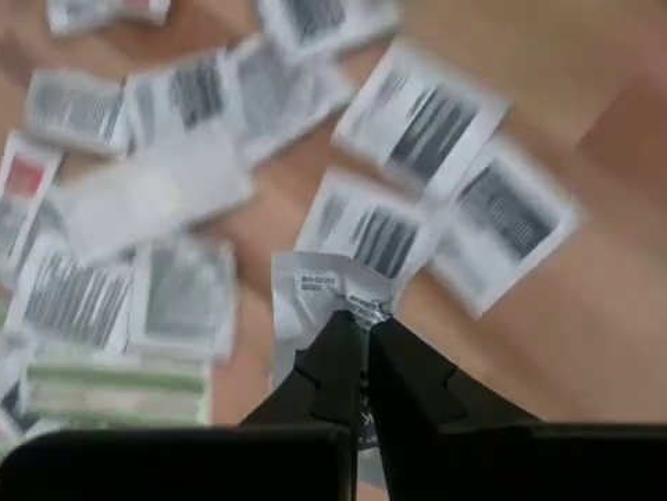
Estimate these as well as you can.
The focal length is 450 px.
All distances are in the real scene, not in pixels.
I want to know how far the spot at x=585, y=138 is from the spot at x=507, y=64. Say it as you would aloud. four centimetres
Compute the norm of the vector from the spot at x=616, y=176 to the spot at x=285, y=199. Say it as you would aloud. fourteen centimetres
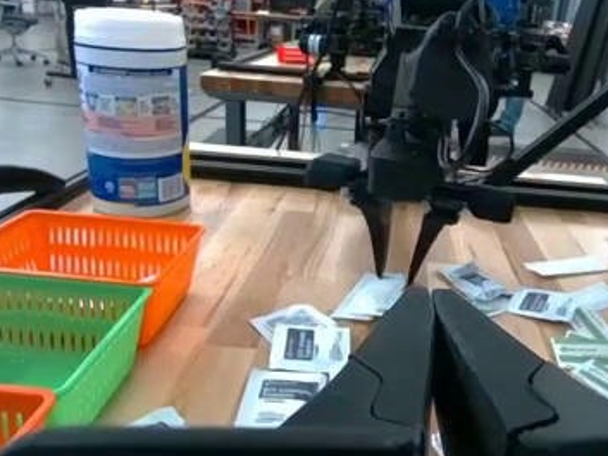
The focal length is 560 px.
I want to know how far the spot at x=328, y=391 is from the spot at x=601, y=4. Say it as you would aloud. three hundred forty-seven centimetres
Compute the norm of the vector from the spot at x=274, y=441 to the spot at x=426, y=50. Say it as you would aloud. thirty-nine centimetres
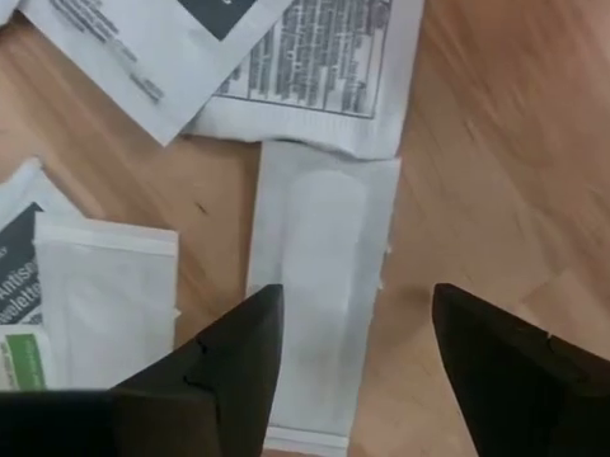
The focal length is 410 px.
I want to know how far the spot at x=500, y=146 is from the spot at x=60, y=123. Say it as you would aloud. eleven centimetres
Compute the norm of the vector from the spot at x=187, y=152 to the spot at x=118, y=245. Say it as you would aloud. three centimetres
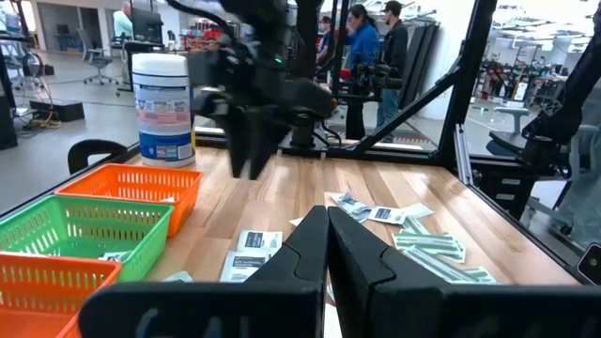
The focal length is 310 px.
I want to know how far the spot at x=61, y=202 is from the spot at x=485, y=268. Say it as you would aloud. fifty-three centimetres
Compute the norm of the vector from the spot at x=31, y=61 to the spot at x=53, y=83. Say it as you would aloud. seventy-six centimetres
